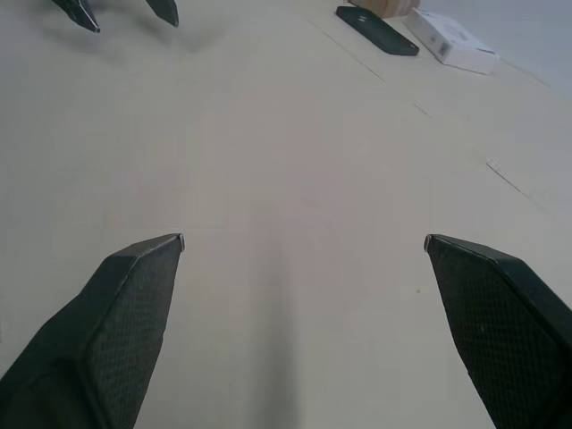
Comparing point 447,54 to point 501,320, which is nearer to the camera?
point 501,320

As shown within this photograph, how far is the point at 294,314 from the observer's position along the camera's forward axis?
0.179m

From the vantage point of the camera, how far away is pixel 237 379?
0.490ft

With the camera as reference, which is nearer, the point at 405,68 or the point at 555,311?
the point at 555,311

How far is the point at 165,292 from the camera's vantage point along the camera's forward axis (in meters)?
0.087

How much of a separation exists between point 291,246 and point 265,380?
7.7 centimetres

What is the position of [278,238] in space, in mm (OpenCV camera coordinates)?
(-2, 14, 209)

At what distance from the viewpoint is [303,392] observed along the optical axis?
15.4 cm

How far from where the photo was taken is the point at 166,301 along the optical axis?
0.286 ft

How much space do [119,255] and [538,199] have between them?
37.0 cm

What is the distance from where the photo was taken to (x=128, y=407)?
65mm

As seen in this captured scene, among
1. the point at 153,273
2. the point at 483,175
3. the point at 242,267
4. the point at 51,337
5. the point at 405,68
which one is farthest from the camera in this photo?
the point at 405,68

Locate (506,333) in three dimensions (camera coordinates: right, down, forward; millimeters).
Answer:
(43, 23, 66)

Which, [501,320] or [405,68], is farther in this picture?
[405,68]

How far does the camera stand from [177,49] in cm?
33.7

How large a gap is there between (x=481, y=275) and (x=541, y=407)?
0.082 ft

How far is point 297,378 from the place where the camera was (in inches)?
6.20

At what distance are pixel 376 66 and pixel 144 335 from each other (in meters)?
0.477

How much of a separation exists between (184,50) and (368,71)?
0.232 meters

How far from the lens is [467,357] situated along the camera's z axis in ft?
0.259

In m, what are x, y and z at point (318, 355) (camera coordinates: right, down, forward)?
(0.017, 0.067, 0.167)

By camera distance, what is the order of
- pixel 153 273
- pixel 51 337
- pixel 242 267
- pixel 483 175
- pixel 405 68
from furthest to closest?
pixel 405 68 > pixel 483 175 > pixel 242 267 > pixel 153 273 > pixel 51 337

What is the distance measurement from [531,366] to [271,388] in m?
0.114
